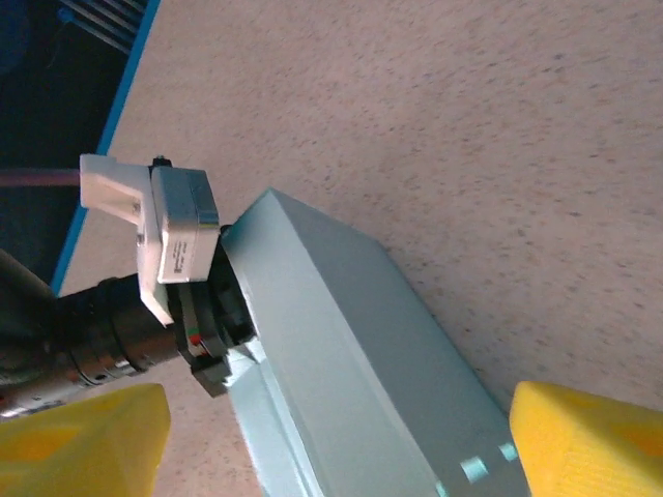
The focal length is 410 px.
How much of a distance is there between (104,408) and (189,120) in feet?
1.518

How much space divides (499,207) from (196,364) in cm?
19.1

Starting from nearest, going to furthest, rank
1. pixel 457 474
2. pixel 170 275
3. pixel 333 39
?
pixel 457 474 → pixel 170 275 → pixel 333 39

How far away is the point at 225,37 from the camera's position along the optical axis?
0.470m

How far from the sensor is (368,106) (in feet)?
1.027

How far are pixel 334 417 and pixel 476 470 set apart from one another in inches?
2.05

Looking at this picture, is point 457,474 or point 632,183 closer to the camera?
point 457,474

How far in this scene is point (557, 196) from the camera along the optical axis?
217mm

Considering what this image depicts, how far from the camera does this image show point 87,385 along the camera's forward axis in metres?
0.224

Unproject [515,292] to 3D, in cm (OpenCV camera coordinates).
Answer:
(9.9, 2.2, 22.0)

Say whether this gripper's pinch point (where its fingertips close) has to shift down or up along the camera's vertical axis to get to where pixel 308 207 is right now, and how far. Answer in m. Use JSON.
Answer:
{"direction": "up", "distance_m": 0.059}

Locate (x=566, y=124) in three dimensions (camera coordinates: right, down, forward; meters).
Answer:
(0.129, -0.071, 0.222)

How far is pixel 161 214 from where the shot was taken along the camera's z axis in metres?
0.170

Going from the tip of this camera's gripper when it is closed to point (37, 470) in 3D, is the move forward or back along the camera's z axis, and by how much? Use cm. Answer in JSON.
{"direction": "back", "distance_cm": 3.5}

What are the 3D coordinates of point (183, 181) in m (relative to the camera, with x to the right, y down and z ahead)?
(-0.067, -0.032, 0.183)

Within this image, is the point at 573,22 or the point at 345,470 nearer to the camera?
the point at 345,470

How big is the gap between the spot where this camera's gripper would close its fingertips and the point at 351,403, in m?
0.052

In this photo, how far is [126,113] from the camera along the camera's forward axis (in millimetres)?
603

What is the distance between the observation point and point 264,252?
0.187m

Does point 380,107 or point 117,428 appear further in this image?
point 380,107

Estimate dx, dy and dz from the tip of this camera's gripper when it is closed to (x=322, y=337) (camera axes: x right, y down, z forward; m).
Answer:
(-0.005, -0.002, 0.063)

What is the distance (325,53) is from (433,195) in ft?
0.598

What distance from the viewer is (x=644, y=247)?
18.9 centimetres

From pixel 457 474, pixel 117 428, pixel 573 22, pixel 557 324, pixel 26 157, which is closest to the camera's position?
pixel 117 428

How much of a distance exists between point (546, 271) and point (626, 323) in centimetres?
4.2

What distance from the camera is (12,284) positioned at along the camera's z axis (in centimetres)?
17.8

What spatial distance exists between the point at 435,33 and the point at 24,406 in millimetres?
347
